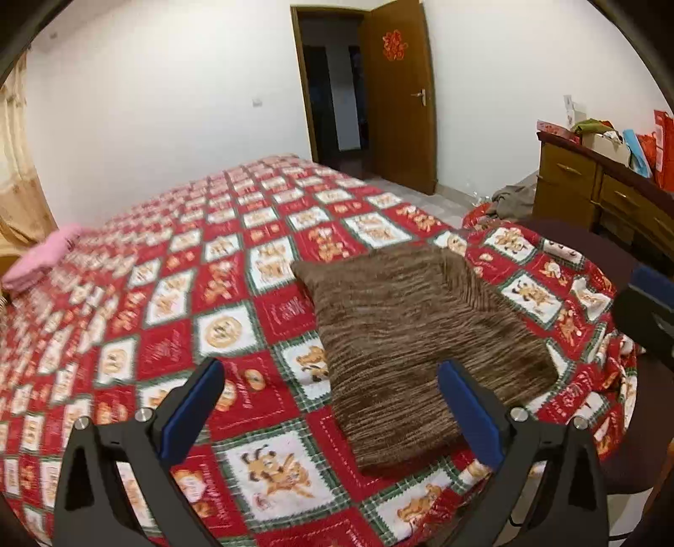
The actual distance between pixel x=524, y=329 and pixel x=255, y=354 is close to 28 cm.
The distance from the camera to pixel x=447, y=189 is 203 cm.
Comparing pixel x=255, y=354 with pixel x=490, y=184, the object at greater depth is pixel x=490, y=184.
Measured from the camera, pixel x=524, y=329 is 19 cm away.
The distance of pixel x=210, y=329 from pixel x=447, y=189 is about 230 cm.
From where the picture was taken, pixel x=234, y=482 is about 16 cm away.
